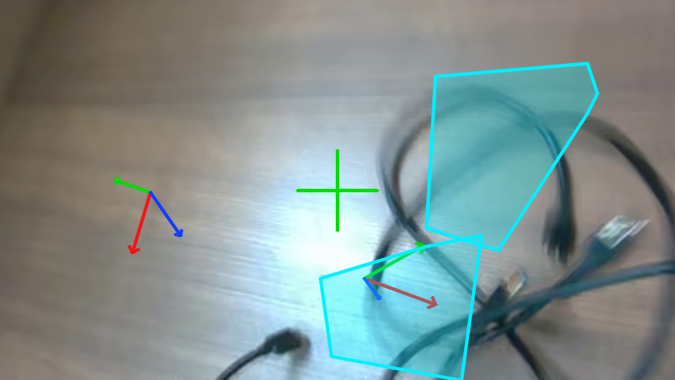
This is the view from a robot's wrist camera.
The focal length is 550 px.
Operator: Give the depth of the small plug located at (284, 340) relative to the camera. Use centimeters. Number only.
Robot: 36.7
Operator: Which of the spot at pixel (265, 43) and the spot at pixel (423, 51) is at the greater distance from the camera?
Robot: spot at pixel (265, 43)
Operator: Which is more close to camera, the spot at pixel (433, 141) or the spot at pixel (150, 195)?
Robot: spot at pixel (433, 141)
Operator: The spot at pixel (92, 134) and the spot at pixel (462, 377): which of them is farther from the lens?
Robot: spot at pixel (92, 134)
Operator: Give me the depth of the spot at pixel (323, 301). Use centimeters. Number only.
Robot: 36.6
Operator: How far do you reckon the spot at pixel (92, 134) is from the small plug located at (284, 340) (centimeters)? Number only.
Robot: 28.8
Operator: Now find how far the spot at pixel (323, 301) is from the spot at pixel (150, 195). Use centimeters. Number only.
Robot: 18.9
